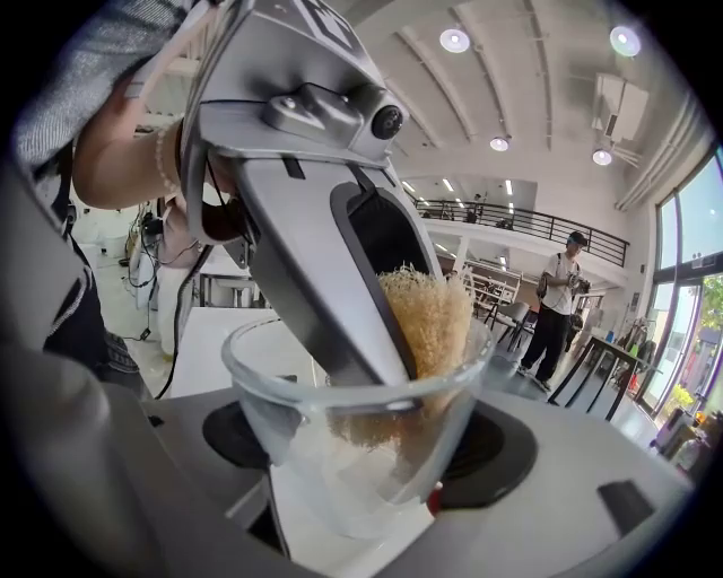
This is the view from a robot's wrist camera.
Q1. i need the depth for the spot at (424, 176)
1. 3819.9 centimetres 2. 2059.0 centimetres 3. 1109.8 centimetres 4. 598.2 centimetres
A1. 4

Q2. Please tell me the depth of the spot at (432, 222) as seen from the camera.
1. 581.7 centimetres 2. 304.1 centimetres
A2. 1

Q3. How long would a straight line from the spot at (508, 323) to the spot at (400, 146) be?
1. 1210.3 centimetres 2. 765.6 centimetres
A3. 2

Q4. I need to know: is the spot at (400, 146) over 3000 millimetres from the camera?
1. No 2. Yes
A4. 2

